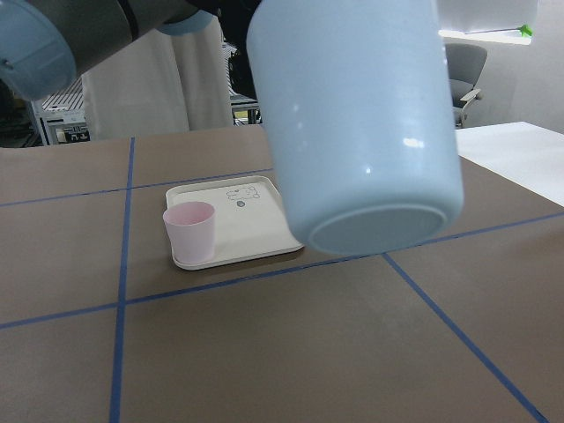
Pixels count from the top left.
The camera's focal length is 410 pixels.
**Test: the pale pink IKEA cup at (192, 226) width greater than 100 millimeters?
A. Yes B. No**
B

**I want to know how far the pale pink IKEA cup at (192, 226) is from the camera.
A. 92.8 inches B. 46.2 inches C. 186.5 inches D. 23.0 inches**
D

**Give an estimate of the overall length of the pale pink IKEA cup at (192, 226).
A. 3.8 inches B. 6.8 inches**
A

